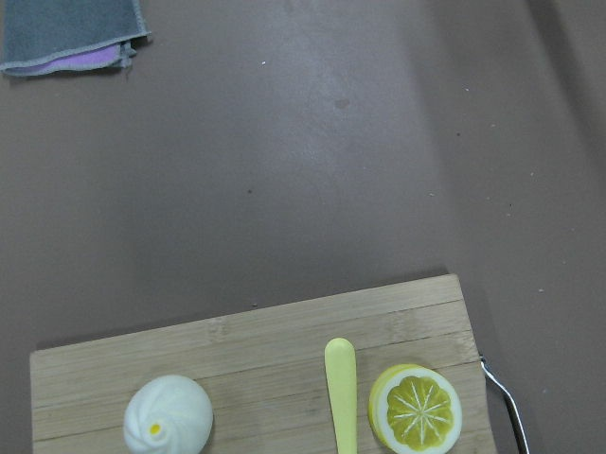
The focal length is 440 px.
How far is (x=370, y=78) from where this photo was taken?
391mm

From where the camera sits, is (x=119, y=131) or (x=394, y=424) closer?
(x=394, y=424)

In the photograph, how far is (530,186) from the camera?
1.189 ft

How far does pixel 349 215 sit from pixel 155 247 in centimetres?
16.3

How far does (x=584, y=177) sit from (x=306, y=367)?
276 millimetres

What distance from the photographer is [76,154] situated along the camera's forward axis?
0.384 meters

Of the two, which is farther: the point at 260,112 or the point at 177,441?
the point at 260,112

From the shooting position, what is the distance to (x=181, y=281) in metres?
0.355

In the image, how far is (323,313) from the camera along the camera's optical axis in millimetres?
328

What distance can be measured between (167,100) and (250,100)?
75 millimetres

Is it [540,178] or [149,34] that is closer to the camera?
[540,178]

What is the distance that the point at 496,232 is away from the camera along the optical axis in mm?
355

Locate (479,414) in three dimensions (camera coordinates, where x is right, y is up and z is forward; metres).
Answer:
(0.123, -0.133, 0.307)

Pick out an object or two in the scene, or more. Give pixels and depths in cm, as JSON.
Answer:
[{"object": "bun", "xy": [168, 418], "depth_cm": 28.1}]

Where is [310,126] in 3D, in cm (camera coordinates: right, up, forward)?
(0.5, 8.7, 38.3)

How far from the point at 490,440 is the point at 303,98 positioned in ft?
1.001

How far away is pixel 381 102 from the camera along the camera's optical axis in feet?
1.264

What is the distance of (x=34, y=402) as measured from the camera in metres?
0.321
